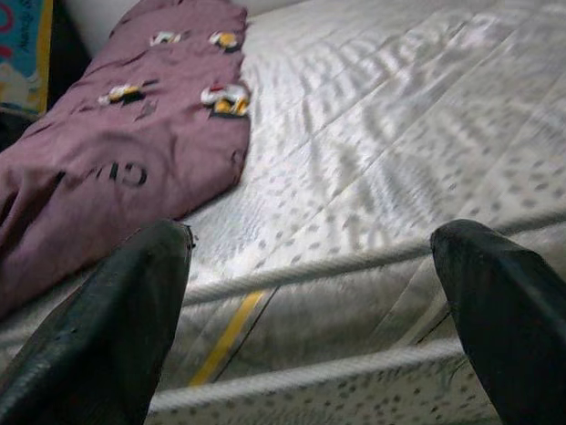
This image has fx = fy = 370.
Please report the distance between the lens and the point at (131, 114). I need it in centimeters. ~62.9 centimeters.
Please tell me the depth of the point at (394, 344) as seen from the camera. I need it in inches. ~10.2 inches.
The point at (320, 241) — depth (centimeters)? ~28.2 centimeters.
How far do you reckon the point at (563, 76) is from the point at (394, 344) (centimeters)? ~34.7 centimeters.
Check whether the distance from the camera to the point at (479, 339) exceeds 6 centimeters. Yes.
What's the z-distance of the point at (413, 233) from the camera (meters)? ~0.265 meters.
